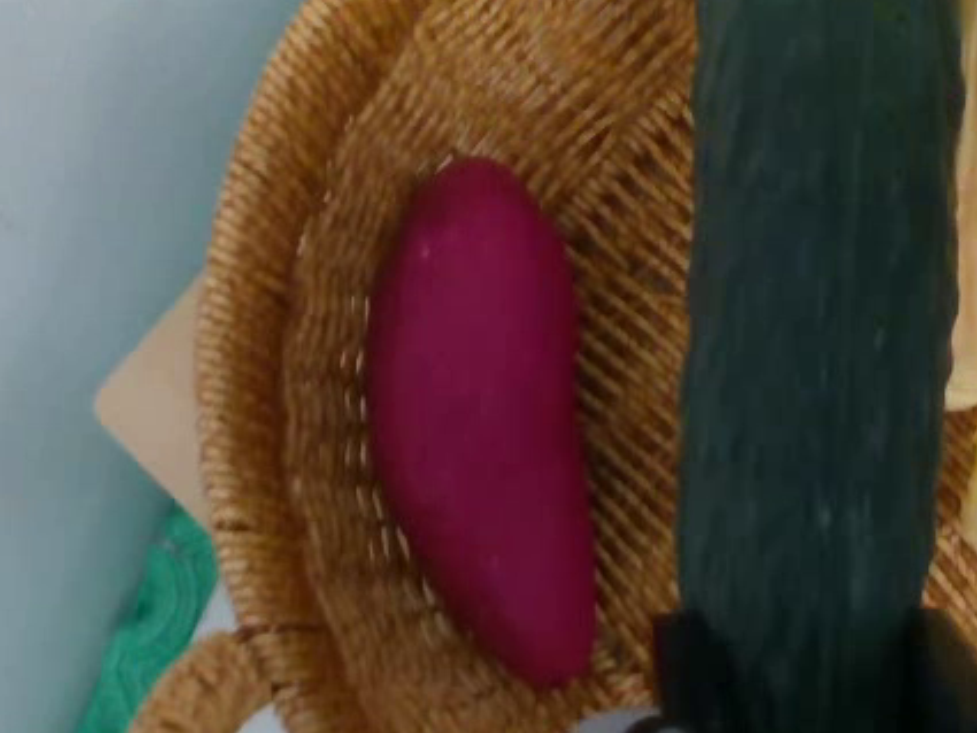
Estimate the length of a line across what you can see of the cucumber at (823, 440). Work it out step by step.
Physical size ≈ 3.3 cm
Opposite edges: (681, 435), (939, 445)
Apparent size = √((939 − 681)² + (445 − 435)²) = 258 px
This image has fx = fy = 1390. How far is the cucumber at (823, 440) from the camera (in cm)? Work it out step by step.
Distance from the camera = focal length × physical size ÷ apparent size = 1390 × 3.3 ÷ 258 = 17.8 cm
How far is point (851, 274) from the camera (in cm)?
17.3
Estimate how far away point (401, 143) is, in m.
0.31
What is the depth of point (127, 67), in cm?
48.2
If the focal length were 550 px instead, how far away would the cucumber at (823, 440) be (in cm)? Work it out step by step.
Distance from the camera = focal length × physical size ÷ apparent size = 550 × 3.3 ÷ 258 = 7.0 cm
